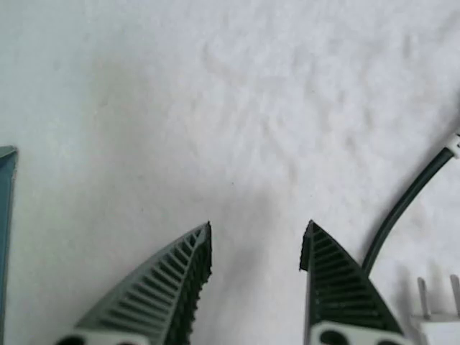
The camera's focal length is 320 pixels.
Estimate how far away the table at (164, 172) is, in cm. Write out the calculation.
True size ≈ 20.2 cm
Opposite edges: (18, 172), (418, 172)
Apparent size = 418 - 18 = 400 px
Depth = focal length * true size / apparent size = 320 * 20.2 / 400 = 16.2 cm
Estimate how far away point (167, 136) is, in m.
0.165
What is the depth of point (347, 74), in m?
0.152
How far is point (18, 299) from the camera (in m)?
0.169
